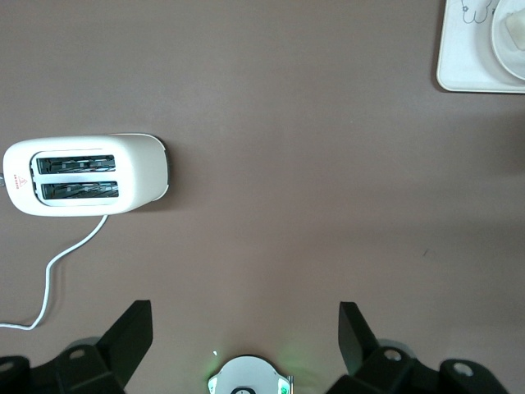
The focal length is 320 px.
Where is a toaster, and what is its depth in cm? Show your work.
Pixel: (86, 176)
Opposite edges: (83, 135), (88, 216)
Apparent span = √((88 − 83)² + (216 − 135)²) = 81 px
Physical span ≈ 13.1 cm
Depth = focal length × physical span / apparent span = 320 × 13.1 / 81 = 51.8 cm
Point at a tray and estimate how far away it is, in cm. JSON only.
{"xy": [458, 58], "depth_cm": 59.0}
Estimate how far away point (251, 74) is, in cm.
61.5
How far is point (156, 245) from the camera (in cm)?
69.0
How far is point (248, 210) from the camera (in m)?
0.667
